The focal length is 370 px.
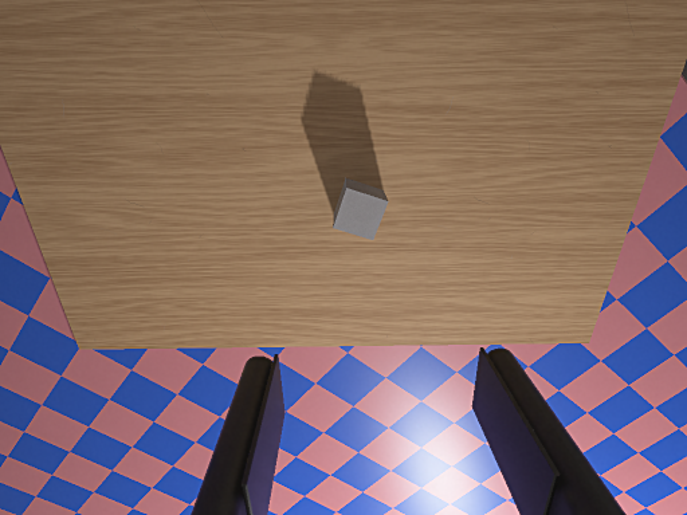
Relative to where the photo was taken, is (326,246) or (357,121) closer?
(357,121)

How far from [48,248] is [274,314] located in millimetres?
148

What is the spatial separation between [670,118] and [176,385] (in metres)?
0.37

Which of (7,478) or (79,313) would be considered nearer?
(79,313)

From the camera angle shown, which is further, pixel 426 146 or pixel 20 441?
pixel 20 441

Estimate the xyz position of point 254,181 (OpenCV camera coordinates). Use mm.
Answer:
(-53, -45, 216)

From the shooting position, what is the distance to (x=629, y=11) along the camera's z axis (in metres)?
0.18

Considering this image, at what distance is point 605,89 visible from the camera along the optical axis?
19.8 cm

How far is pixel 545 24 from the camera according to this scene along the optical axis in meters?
0.18

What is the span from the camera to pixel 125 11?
18.0cm

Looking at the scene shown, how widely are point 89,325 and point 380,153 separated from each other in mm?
233

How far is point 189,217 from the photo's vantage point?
8.87 inches

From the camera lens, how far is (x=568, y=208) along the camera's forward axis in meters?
0.23

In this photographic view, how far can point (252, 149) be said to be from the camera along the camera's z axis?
8.22 inches

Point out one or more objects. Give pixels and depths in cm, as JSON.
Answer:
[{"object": "block", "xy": [360, 209], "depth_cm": 20.0}]

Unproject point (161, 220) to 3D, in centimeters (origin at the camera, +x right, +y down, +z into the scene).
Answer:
(-11.2, -2.3, 22.6)

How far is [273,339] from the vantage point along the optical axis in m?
0.27

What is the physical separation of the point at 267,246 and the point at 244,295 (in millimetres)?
41
